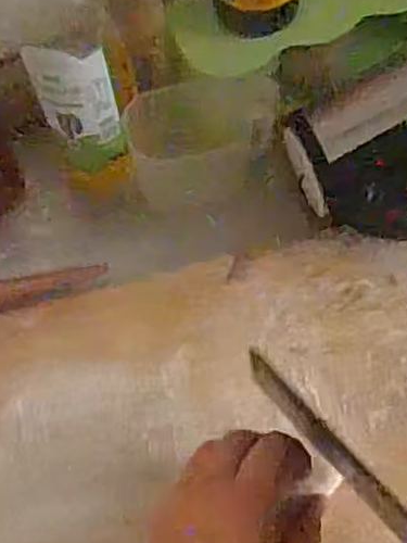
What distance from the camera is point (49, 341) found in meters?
0.486

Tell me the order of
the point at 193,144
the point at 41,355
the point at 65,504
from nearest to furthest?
1. the point at 65,504
2. the point at 41,355
3. the point at 193,144

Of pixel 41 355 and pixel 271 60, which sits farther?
pixel 271 60

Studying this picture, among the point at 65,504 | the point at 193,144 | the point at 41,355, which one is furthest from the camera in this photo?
the point at 193,144

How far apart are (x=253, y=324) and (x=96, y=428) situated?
0.118m

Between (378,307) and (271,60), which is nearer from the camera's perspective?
(378,307)

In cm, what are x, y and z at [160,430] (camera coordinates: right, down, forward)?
(-2.6, 9.7, 45.4)

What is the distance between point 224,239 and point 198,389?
11.0cm

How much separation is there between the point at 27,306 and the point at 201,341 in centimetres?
11.6

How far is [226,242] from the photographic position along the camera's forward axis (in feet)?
1.693

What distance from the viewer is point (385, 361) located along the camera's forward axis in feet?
1.534

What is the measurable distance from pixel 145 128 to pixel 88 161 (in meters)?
0.047

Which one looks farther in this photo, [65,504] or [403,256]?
[403,256]

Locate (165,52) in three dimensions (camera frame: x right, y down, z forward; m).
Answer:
(-0.027, -0.155, 0.535)

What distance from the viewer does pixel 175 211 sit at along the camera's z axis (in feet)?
1.710

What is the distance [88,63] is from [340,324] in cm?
22.9

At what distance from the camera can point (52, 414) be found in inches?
18.35

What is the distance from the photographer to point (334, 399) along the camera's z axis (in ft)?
1.493

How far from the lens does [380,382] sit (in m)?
0.460

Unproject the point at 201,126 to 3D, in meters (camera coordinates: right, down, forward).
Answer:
(-0.001, -0.103, 0.535)

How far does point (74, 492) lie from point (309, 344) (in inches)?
6.64

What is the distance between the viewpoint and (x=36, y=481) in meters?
0.444

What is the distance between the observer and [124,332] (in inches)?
19.14
